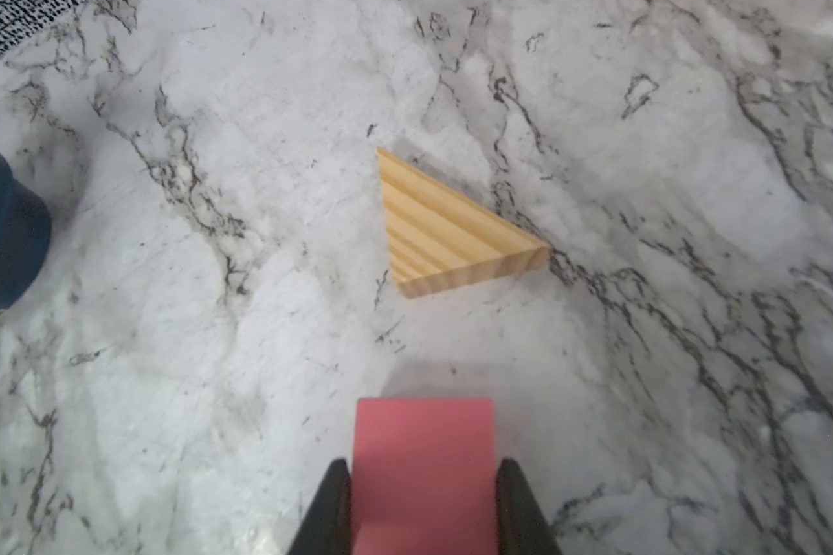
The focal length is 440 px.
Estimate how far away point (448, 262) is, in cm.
10.8
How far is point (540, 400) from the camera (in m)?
0.105
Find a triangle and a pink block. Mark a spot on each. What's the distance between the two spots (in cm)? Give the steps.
Triangle: pixel (445, 229), depth ≈ 11.2 cm
Pink block: pixel (424, 437), depth ≈ 9.3 cm
Difference across the image ≈ 4.3 cm
Depth difference = 11.2 - 9.3 = 1.9 cm
Total distance = √(difference across the image² + depth difference²) = √(4.3² + 1.9²) = 4.7 cm
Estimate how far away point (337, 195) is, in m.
0.139
